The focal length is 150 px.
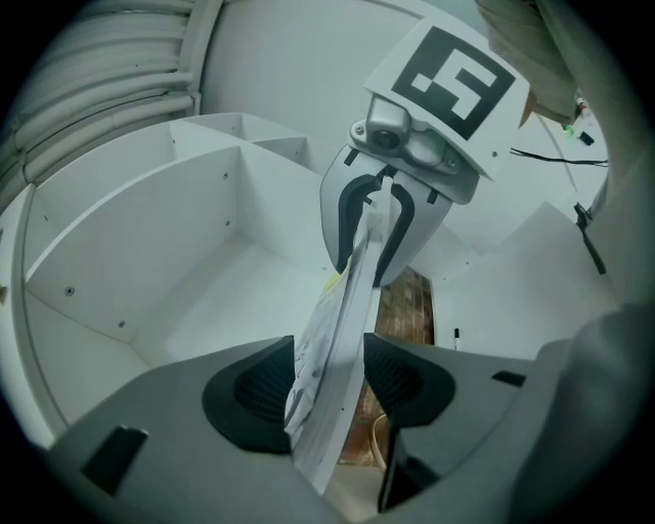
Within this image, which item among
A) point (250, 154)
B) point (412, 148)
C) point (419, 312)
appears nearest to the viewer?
point (412, 148)

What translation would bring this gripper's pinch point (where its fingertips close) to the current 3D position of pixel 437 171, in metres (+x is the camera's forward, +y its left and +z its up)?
(-0.028, -0.063, 0.112)

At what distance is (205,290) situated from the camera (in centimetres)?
27.9

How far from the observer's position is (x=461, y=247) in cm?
50.1

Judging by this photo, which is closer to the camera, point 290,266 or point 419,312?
point 290,266

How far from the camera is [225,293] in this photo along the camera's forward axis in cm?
29.7

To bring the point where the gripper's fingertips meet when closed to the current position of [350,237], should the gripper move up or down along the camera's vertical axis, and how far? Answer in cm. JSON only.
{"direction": "up", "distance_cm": 7.4}

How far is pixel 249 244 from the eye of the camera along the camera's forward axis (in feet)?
1.278

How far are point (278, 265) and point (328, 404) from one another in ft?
1.155

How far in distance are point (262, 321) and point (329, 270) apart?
19.1 cm

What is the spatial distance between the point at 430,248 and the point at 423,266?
0.329 feet

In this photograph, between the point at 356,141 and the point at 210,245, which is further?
the point at 210,245

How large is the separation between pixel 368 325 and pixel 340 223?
87mm

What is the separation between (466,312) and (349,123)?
3.174 feet

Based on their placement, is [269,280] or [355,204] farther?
[269,280]

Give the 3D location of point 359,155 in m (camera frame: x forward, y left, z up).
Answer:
(0.103, -0.022, 0.080)

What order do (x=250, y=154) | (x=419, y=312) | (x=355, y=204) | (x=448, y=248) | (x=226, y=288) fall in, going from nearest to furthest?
(x=355, y=204)
(x=250, y=154)
(x=226, y=288)
(x=448, y=248)
(x=419, y=312)

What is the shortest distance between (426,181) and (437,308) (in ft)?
2.019

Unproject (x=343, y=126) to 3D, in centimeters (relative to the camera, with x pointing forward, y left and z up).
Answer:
(62.0, -6.5, 65.8)

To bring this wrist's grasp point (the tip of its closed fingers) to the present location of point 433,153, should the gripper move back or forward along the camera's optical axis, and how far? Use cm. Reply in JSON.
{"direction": "back", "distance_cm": 3.3}

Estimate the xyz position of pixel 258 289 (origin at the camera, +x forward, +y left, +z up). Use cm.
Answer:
(33.5, 16.5, -6.7)

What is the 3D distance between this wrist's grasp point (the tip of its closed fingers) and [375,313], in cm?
3.5

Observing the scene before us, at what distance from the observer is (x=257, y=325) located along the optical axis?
290 millimetres

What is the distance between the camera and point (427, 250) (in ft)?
1.864

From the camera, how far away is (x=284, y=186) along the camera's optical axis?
272mm

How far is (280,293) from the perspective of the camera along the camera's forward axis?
1.157 ft

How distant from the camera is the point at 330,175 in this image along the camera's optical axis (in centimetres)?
11.6
